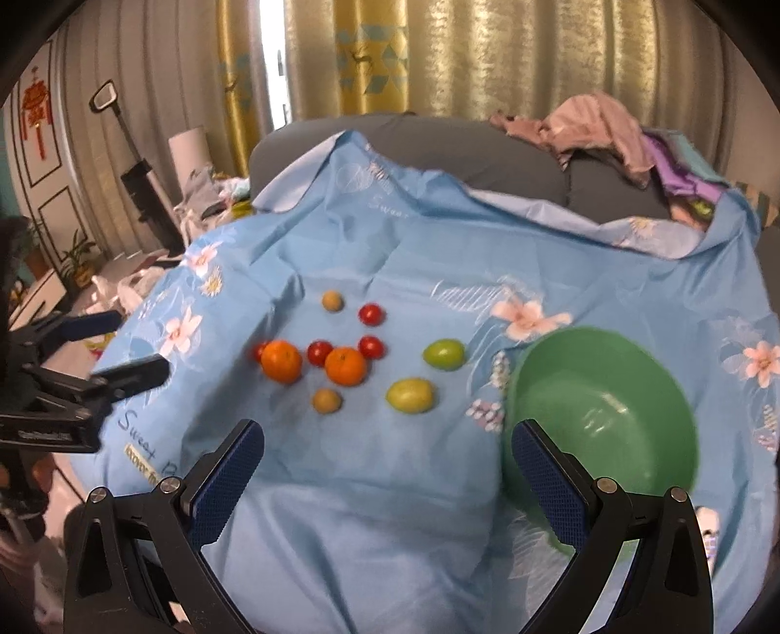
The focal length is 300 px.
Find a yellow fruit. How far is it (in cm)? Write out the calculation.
Position in the image: (326, 401)
Endpoints: (311, 401), (341, 401)
Apparent span = 341 - 311 = 30 px
Real span ≈ 3.0 cm
Distance = focal length * real span / apparent span = 300 * 3.0 / 30 = 30.0 cm
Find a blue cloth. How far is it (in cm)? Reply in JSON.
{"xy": [372, 518], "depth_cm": 19.2}
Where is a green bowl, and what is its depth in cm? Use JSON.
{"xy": [605, 401], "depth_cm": 25.9}
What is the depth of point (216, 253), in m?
0.468
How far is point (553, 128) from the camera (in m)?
0.455
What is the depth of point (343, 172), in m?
0.568
